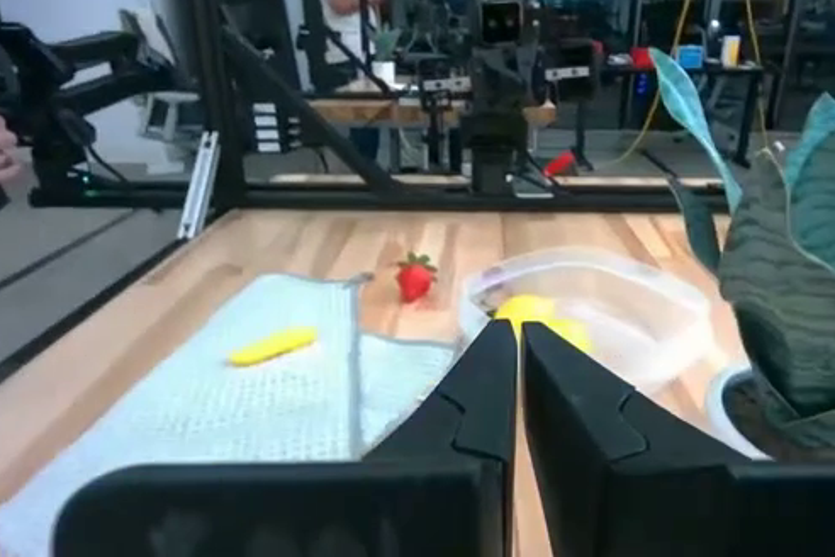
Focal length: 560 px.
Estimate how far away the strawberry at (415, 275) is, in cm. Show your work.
Physical size ≈ 4.2 cm
Endpoints: (410, 253), (421, 296)
Size in pixels = √((421 - 410)² + (296 - 253)²) = 44 px
Depth = focal length × physical size / size in pixels = 560 × 4.2 / 44 = 53.5 cm
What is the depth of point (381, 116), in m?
1.674
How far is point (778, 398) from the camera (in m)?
0.243
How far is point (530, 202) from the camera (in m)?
0.756
